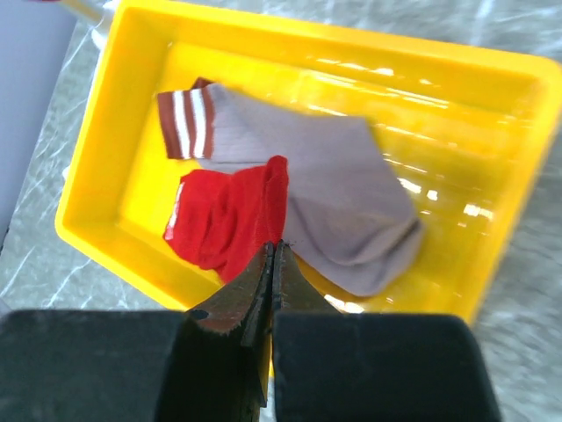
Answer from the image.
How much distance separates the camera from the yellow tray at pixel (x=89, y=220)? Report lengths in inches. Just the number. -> 14.4
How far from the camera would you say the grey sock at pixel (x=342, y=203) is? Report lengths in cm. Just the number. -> 26.9
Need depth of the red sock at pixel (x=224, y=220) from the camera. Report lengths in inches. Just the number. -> 11.6
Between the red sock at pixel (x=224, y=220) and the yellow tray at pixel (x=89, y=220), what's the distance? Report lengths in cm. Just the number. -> 17.5
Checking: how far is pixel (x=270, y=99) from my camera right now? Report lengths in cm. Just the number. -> 32.2
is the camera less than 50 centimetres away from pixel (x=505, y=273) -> yes
